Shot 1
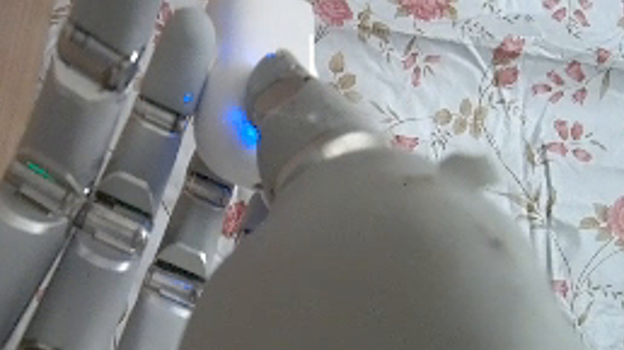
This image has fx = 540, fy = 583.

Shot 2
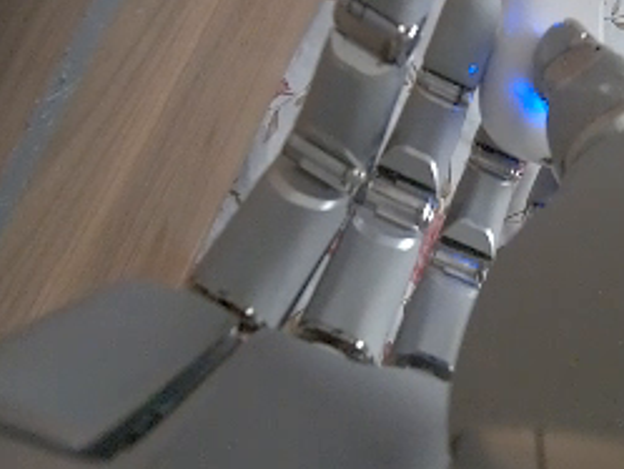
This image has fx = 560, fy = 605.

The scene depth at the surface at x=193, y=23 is 15.9 inches.
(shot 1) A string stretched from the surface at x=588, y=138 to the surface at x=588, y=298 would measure 7.2 inches.
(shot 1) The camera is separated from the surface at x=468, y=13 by 30.1 inches.
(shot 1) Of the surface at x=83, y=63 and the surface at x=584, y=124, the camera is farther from the surface at x=584, y=124.
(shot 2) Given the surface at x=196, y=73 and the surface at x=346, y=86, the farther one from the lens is the surface at x=196, y=73.
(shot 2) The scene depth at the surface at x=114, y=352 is 3.0 inches.
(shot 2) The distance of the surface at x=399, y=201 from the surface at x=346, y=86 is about 1.1 inches.
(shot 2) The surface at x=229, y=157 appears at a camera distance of 21.4 inches.
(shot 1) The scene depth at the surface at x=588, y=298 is 27.1 inches.
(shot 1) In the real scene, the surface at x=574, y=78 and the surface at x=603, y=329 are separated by 11.2 inches, point to point.
